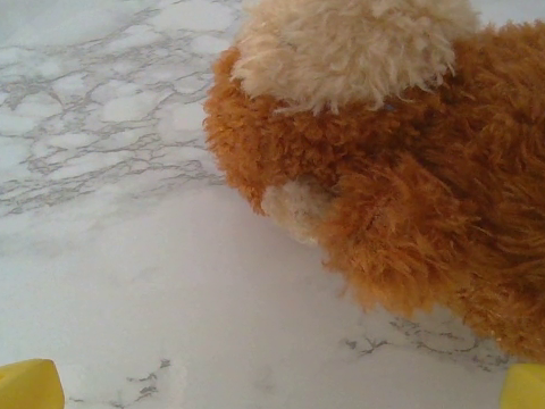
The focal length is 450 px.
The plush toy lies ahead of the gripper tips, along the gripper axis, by 2 inches.
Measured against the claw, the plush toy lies right.
